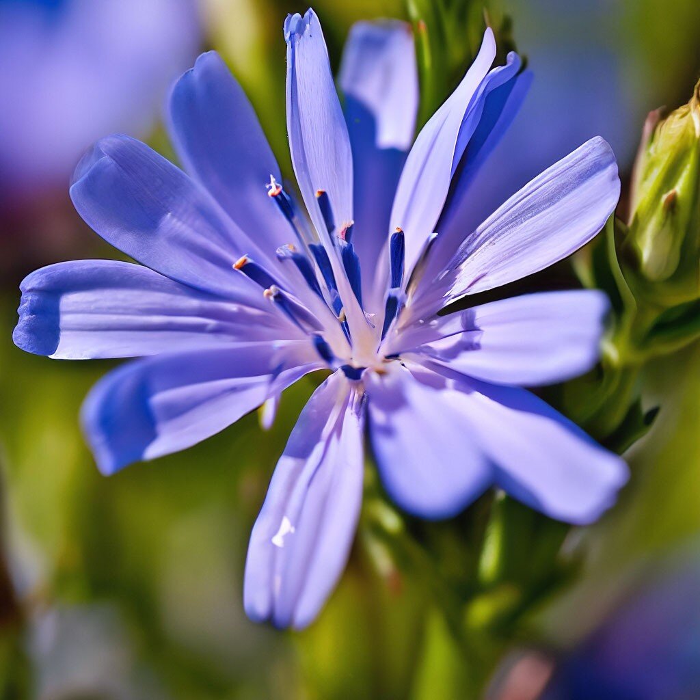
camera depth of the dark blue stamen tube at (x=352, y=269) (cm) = 7.5
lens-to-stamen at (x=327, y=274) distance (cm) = 7.6
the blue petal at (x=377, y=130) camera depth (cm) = 7.8
